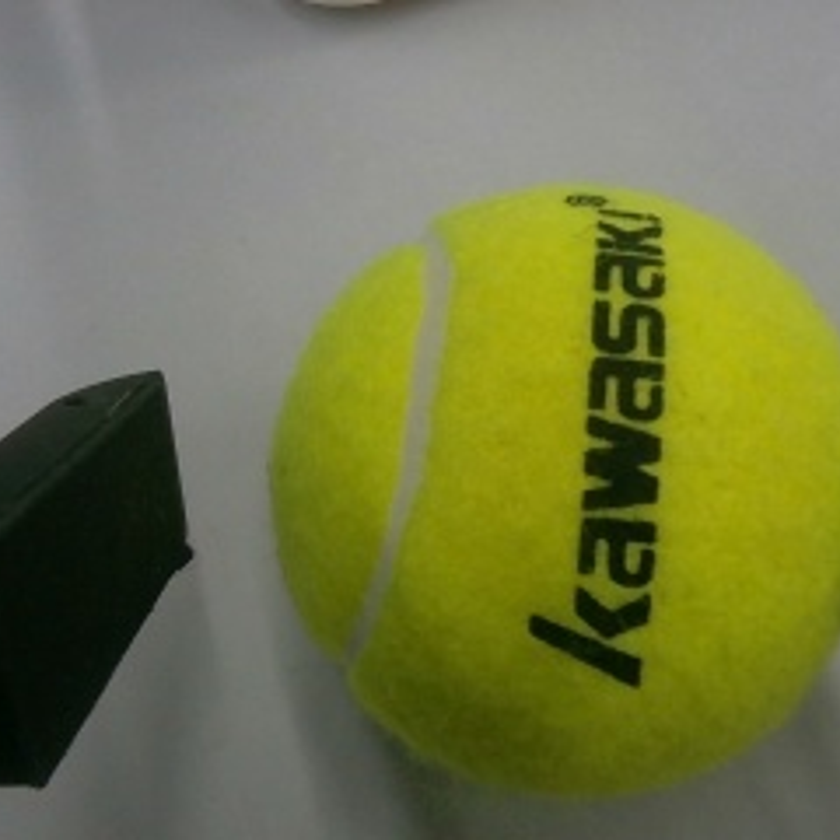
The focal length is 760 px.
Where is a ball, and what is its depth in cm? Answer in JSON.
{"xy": [575, 488], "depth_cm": 6.1}
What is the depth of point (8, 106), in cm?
16.2
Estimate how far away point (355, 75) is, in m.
0.163
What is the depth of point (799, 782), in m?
0.108
